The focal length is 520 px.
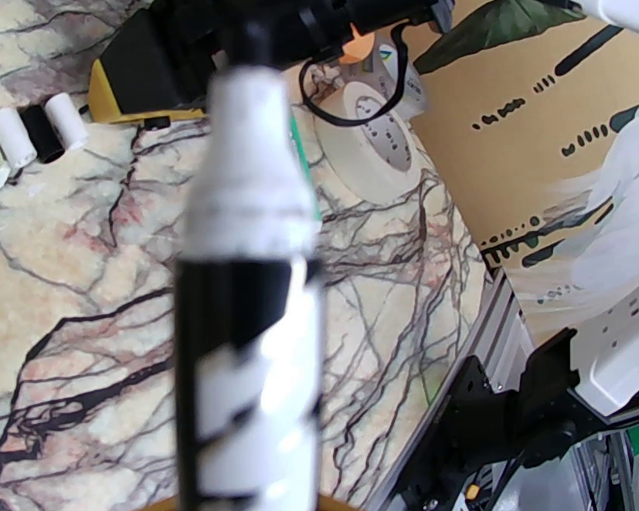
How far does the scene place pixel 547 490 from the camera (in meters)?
0.587

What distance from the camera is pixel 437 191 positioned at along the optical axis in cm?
60.9

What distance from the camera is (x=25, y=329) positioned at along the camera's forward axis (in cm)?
20.7

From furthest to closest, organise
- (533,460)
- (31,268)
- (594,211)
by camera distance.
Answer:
1. (594,211)
2. (533,460)
3. (31,268)

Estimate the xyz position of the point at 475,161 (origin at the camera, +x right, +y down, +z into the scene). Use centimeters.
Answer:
(21.1, -12.3, 65.9)

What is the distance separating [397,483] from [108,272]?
0.263 m

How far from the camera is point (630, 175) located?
56.2cm

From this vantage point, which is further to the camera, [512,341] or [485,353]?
[512,341]

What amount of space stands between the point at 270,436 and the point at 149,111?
0.237m

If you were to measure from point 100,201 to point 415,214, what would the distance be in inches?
13.89

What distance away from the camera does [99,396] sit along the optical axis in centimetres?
22.3

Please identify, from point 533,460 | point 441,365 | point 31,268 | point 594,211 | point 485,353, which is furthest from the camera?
point 594,211

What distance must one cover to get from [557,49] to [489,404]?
433mm

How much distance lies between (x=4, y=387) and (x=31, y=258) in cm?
6.6

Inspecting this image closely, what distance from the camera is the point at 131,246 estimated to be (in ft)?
0.881

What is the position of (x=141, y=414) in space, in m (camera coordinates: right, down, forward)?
(-0.087, 0.080, 0.236)

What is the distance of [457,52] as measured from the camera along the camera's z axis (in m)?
0.616

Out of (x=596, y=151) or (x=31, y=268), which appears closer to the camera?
(x=31, y=268)

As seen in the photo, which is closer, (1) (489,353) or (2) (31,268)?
(2) (31,268)

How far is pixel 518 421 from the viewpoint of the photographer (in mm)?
372

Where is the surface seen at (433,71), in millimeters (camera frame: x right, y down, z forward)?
(157, -241, 640)

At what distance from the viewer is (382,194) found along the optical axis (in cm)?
46.6

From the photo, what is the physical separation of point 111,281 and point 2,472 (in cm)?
11.5
